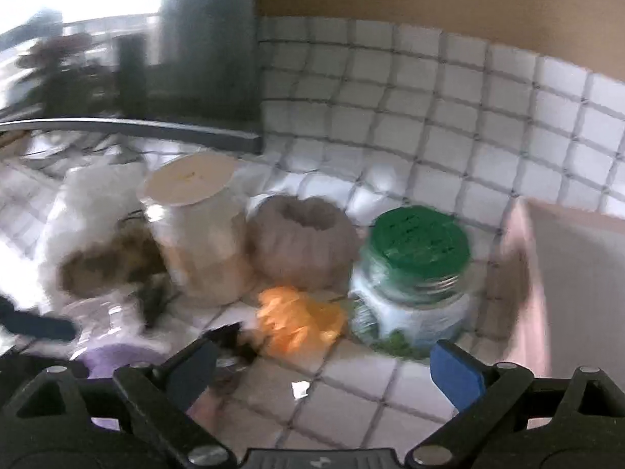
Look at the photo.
Tell me if the green-lidded jar at <410, 300> would slide into a 100 mm opening without touching the sides. Reply YES or NO.
YES.

Estimate the camera's range to the green-lidded jar at <410, 300>. In millimeters, please.
Roughly 224 mm.

